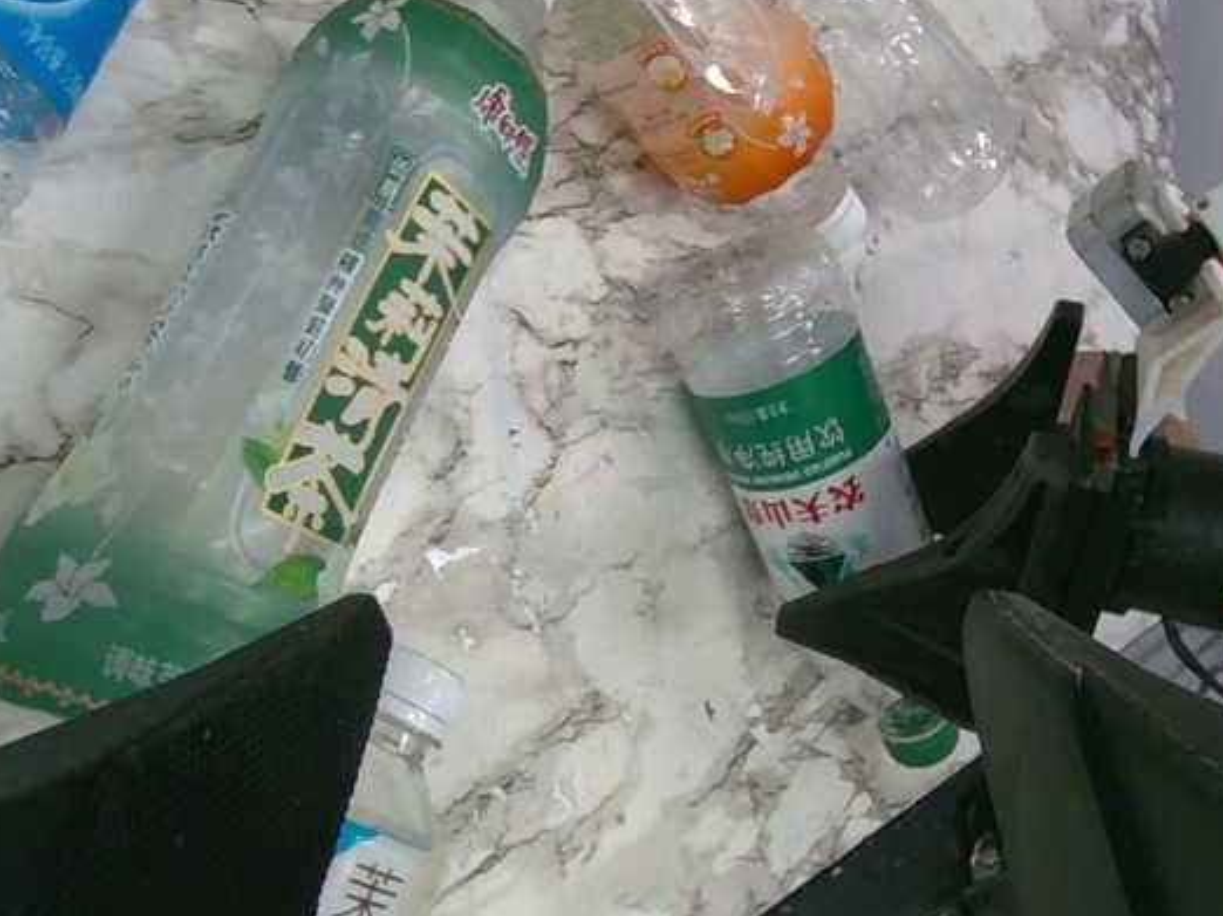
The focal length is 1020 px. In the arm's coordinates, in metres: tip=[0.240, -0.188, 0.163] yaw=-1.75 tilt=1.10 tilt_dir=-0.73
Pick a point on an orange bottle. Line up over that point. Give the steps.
Orange bottle: pixel (687, 38)
Going straight down, the gripper lands at: (354, 569)
Error right in the image ≈ 0.103 m
Error up in the image ≈ 0.146 m
Image right, in the arm's axes = (cos(yaw), sin(yaw)) = (cos(-1.75), sin(-1.75)) = (-0.178, -0.984)
Image up, in the arm's axes = (-sin(yaw), cos(yaw)) = (0.984, -0.178)
Move = error right * image right + error up * image up = 0.103 * (-0.178, -0.984) + 0.146 * (0.984, -0.178) = (0.125, -0.127) m
New position = tip + move = (0.240, -0.188) + (0.125, -0.127) = (0.365, -0.315) m
Distance to move = sqrt(0.125^2 + (-0.127)^2) = 0.178 m
Lined up already (within 0.02 m)? 0.178 >= 0.02, so no
